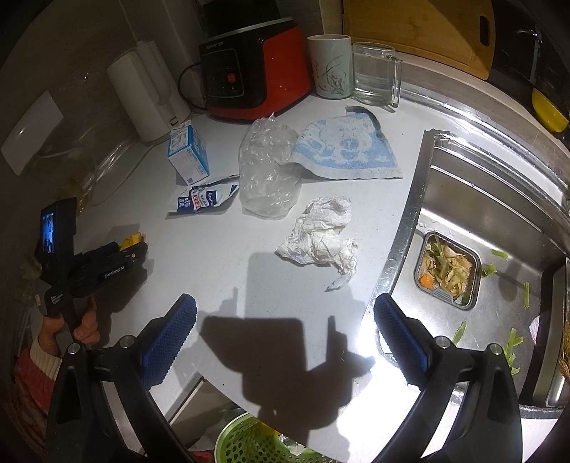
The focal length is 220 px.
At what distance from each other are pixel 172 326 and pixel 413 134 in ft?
1.31

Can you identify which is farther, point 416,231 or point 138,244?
point 416,231

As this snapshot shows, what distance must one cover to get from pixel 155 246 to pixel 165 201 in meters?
0.08

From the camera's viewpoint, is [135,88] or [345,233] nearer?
[345,233]

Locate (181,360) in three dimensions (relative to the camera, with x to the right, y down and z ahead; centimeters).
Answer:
(-10.7, 13.1, 18.4)

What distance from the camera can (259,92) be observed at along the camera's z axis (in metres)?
0.32

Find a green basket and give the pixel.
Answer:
[245,445]

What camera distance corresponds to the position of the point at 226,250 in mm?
243

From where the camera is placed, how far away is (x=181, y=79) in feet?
1.25

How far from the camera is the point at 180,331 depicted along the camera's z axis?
8.9cm

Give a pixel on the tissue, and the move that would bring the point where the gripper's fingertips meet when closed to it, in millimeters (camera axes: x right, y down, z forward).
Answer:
[320,235], offset (33, -36, 72)

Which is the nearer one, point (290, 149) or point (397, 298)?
point (290, 149)

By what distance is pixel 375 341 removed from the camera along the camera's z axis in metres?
0.17

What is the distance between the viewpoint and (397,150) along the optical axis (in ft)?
0.91

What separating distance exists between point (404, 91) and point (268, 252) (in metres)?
0.45

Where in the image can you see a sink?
[498,199]

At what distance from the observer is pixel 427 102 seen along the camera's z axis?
0.33 meters

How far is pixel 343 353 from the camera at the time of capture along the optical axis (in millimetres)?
167

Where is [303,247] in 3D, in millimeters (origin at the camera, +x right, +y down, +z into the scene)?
(18, 12, 205)

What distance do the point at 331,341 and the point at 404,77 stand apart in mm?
502
